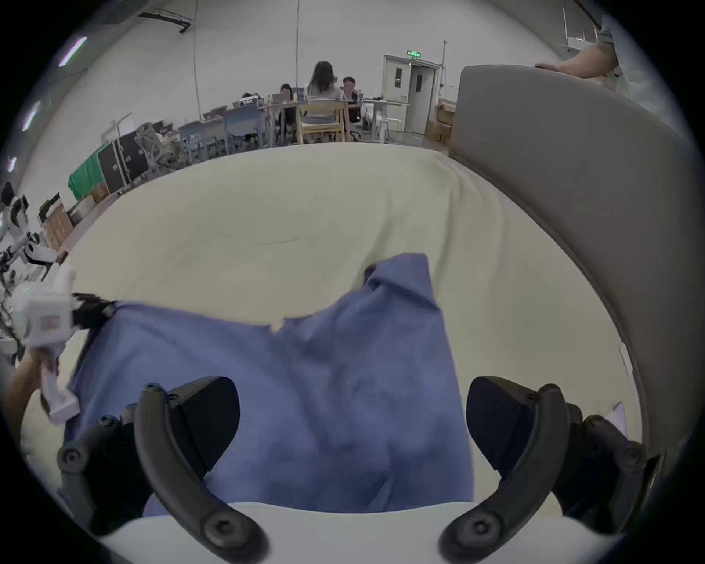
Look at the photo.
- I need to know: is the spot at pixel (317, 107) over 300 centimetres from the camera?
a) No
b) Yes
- a)
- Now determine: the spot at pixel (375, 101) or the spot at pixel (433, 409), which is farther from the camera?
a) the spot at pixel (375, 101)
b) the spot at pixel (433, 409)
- a)
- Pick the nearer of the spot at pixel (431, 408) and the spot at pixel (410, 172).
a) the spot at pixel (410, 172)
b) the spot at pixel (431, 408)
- b)
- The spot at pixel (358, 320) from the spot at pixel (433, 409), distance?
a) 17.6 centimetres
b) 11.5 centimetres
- b)
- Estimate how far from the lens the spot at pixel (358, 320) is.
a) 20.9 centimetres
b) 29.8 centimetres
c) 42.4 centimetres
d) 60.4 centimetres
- a)
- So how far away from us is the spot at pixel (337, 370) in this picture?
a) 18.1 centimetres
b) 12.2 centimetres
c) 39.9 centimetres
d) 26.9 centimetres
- a)
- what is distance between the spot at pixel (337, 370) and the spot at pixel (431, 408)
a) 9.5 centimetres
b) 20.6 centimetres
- a)
